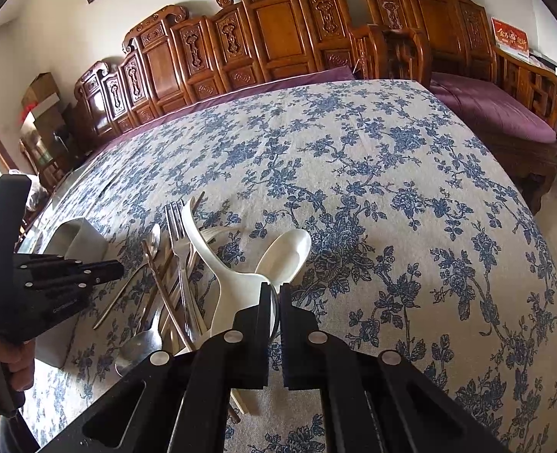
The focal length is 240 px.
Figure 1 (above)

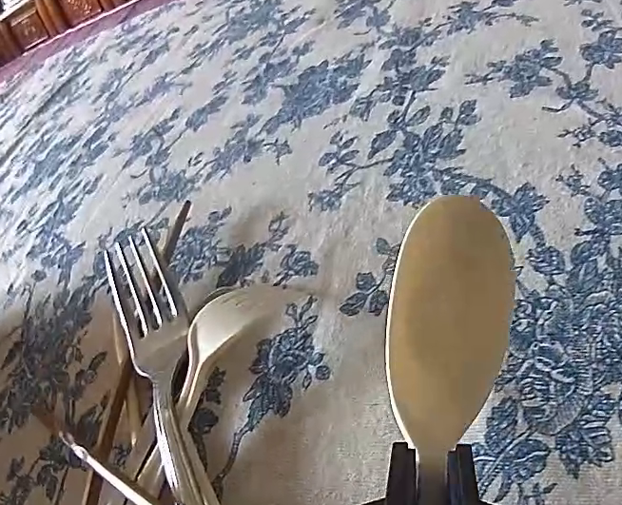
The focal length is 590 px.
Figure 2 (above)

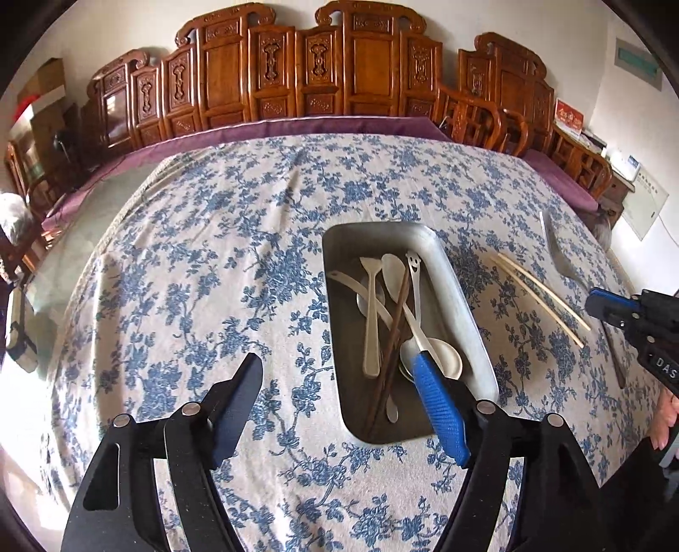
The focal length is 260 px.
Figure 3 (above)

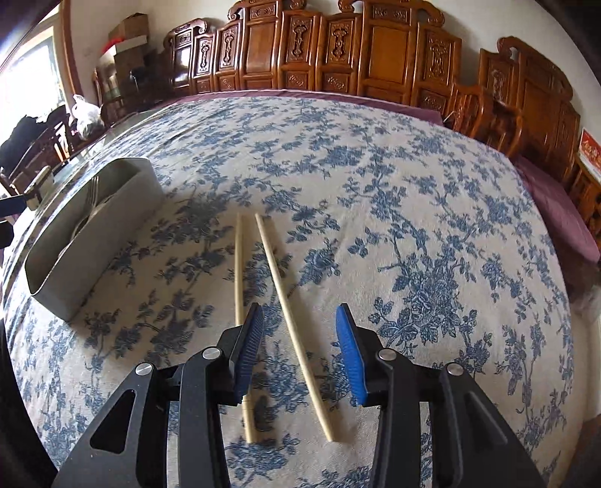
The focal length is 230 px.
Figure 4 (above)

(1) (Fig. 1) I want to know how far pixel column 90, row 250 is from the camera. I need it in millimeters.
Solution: Looks like 238 mm.
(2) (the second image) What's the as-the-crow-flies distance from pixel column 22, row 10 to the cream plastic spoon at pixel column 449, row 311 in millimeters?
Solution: ~1740 mm
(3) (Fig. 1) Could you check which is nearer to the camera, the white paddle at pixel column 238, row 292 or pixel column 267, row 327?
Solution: Should be pixel column 267, row 327.
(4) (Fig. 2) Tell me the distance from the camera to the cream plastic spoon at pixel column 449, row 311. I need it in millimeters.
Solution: 135 mm from the camera.
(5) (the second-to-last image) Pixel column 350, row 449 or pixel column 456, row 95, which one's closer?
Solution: pixel column 350, row 449
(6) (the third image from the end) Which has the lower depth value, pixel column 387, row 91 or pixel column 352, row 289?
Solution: Should be pixel column 352, row 289.
